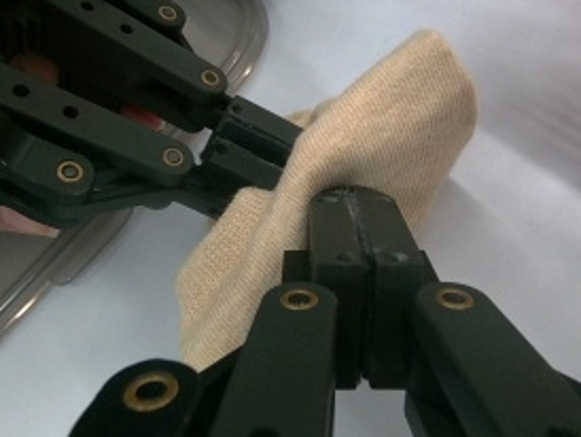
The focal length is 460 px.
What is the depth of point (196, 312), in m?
0.09
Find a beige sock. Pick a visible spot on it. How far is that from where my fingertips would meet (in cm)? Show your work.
Where the fingertips would meet: pixel (346, 228), depth ≈ 11.2 cm
Beige sock: pixel (384, 136), depth ≈ 8.8 cm
Forward = object depth − fingertip depth = 8.8 − 11.2 = -2.4 cm
Right of the fingertips ≈ 0.5 cm
Down from the fingertips ≈ -1.9 cm
Distance = √(forward² + right² + down²) = √((-2.4)² + 0.5² + (-1.9)²) = 3.1 cm
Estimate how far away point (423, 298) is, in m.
0.06
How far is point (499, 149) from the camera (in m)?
0.14
